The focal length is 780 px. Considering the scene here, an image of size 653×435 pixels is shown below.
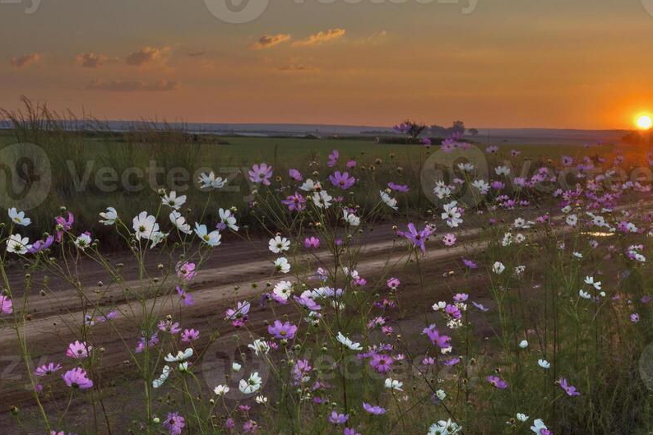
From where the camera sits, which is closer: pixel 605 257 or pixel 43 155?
pixel 605 257

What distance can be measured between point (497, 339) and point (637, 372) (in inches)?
31.3

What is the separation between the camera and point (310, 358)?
10.6 feet

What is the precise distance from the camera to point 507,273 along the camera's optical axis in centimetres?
534

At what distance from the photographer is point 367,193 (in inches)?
474

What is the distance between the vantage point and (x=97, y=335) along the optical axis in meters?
5.81

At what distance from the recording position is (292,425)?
8.96ft

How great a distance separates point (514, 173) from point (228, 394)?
565 cm

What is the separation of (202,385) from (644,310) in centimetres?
321

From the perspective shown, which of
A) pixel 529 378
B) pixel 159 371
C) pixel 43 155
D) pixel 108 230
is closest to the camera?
pixel 529 378

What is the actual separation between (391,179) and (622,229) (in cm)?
890

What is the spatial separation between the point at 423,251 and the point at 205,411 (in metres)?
1.19

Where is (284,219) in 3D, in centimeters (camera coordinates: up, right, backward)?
(-1, -19, -351)

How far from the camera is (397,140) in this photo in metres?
5.06

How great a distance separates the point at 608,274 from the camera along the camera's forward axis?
751 centimetres

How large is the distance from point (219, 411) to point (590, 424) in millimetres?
1907

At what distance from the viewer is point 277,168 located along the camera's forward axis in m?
14.9

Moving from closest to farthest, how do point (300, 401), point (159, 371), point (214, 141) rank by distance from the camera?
point (300, 401), point (159, 371), point (214, 141)

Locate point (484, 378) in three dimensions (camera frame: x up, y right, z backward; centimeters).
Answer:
(-80, 78, -392)

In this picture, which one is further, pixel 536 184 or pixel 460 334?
pixel 536 184

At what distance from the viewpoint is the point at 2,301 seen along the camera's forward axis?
2791 millimetres

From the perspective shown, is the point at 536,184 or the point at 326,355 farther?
the point at 536,184

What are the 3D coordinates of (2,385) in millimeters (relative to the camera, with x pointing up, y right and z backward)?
(-1052, -2036, -4822)
